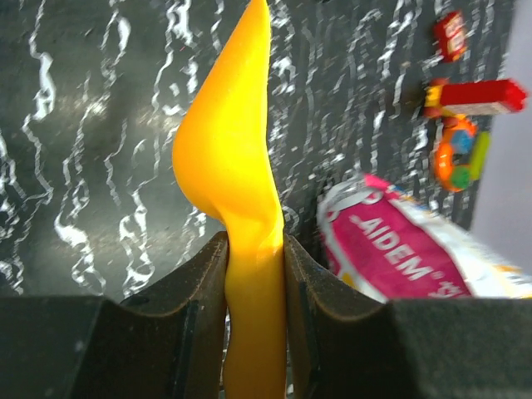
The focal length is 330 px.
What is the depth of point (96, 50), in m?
0.28
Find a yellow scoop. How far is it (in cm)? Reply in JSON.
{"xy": [229, 150], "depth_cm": 12.2}
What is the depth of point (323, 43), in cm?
41.7
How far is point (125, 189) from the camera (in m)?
0.31
